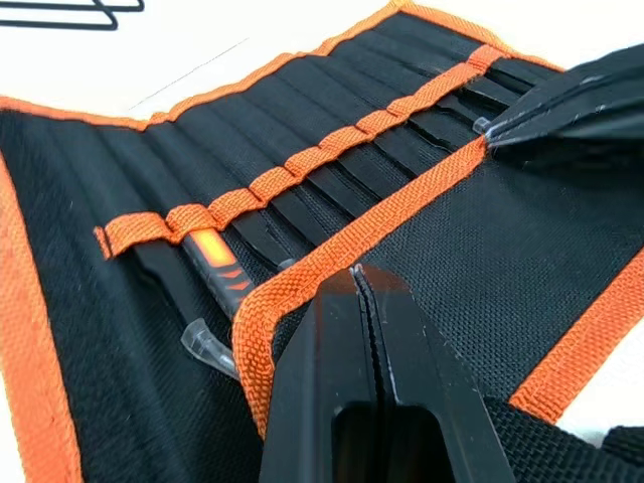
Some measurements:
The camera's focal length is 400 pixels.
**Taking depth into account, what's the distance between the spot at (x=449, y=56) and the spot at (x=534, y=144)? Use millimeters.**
~70 millimeters

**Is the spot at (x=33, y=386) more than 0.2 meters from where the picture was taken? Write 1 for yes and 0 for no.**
0

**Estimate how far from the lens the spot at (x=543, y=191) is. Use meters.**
~0.125 meters

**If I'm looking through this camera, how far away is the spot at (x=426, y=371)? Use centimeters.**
~6.0 centimeters

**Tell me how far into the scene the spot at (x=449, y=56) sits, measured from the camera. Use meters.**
~0.172 meters

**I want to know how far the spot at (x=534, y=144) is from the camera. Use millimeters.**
~124 millimeters

